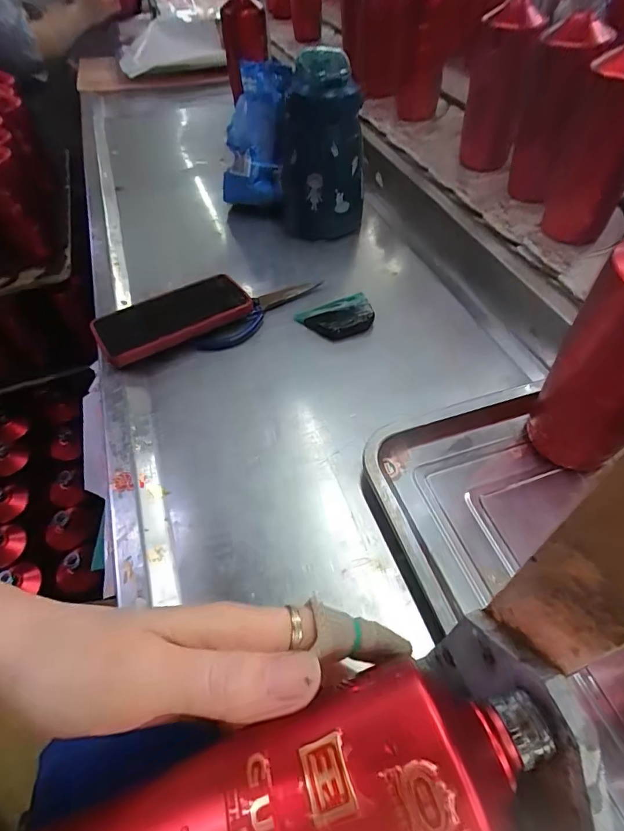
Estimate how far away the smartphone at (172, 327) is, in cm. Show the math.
Edges: (99, 348), (244, 290)
Actual span across the view ≈ 17.5 cm
Span in the image = √((244 - 99)² + (348 - 290)²) = 156 px
Focal length ≈ 460 px
Distance = focal length · actual span / span in the image = 460 · 17.5 / 156 = 51.6 cm
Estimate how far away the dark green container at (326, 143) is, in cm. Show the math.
Edges: (321, 45), (321, 240)
Actual span across the view ≈ 26.4 cm
Span in the image = 240 - 45 = 195 px
Distance = focal length · actual span / span in the image = 460 · 26.4 / 195 = 62.3 cm
